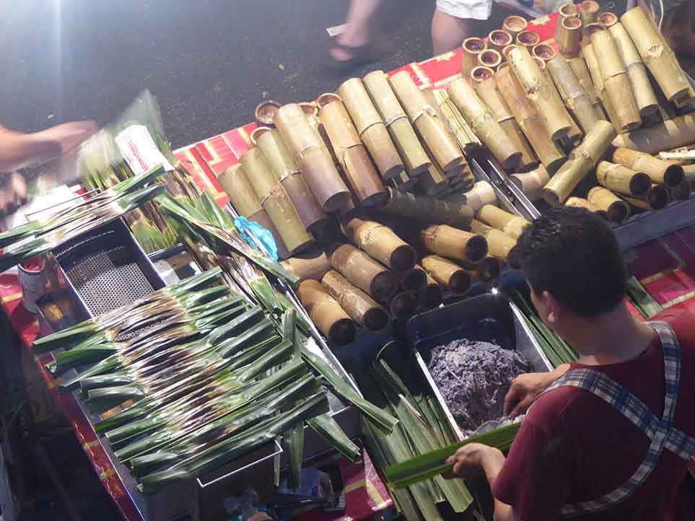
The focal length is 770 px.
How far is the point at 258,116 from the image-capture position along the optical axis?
451 cm

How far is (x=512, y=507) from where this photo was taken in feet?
8.06

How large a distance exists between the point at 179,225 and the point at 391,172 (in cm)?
106

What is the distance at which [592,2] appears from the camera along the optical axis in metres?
4.78

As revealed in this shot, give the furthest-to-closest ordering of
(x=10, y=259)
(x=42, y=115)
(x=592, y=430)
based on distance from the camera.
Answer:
(x=42, y=115), (x=10, y=259), (x=592, y=430)

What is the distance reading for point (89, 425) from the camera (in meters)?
3.32

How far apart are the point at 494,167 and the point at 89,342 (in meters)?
2.28

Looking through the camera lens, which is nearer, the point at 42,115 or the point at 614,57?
the point at 614,57

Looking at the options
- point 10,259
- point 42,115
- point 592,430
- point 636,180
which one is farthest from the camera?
point 42,115

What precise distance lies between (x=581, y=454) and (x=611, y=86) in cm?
270

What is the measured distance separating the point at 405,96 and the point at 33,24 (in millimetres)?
4721

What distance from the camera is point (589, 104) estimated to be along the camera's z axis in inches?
169

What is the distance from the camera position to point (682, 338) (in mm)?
2257

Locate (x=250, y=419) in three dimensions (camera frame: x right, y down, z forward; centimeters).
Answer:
(-34, 56, 270)

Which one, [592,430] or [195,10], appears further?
[195,10]

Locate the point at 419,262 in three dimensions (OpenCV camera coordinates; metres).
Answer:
(0.36, 0.01, 3.84)

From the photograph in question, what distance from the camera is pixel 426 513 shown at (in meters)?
3.11

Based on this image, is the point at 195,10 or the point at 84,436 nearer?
the point at 84,436

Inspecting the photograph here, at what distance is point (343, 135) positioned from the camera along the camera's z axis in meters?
3.91

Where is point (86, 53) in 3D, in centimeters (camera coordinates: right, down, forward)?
(-234, -186, 698)

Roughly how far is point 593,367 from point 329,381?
1110 mm

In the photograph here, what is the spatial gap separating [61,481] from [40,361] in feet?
2.59

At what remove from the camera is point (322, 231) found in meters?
3.89
